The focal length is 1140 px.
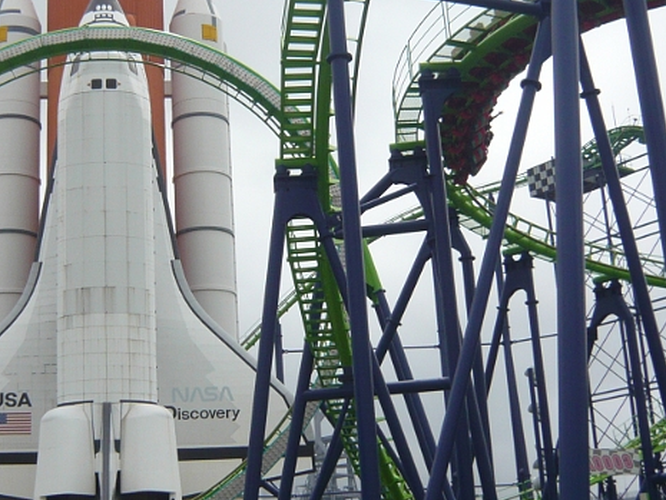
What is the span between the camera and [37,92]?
34979mm

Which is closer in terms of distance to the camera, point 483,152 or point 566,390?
point 566,390

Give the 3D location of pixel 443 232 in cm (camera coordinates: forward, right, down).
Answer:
(1520, 142, -23)

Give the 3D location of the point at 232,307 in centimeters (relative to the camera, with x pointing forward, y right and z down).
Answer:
(3453, -303, 173)

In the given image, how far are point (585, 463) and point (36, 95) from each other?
94.0 feet

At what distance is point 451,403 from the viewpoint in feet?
42.5

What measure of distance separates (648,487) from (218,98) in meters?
20.1

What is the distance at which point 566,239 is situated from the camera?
9.59 meters

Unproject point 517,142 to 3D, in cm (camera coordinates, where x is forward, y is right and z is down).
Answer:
(1375, 215, -127)

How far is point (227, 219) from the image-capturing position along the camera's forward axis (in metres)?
34.8

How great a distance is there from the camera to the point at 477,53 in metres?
17.6

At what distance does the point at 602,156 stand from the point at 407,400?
6.55 meters

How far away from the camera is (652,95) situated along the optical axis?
37.8 ft

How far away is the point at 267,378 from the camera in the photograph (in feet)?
51.3

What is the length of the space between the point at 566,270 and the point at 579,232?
332 millimetres

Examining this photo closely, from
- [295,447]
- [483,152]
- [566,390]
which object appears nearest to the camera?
[566,390]

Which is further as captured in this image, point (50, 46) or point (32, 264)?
point (32, 264)

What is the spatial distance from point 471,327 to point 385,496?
8.15 meters

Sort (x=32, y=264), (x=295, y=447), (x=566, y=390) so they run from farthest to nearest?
(x=32, y=264)
(x=295, y=447)
(x=566, y=390)

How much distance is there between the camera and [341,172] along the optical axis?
42.6 ft

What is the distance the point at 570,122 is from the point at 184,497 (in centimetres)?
2206

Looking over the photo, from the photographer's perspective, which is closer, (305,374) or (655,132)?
(655,132)

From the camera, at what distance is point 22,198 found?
109 ft
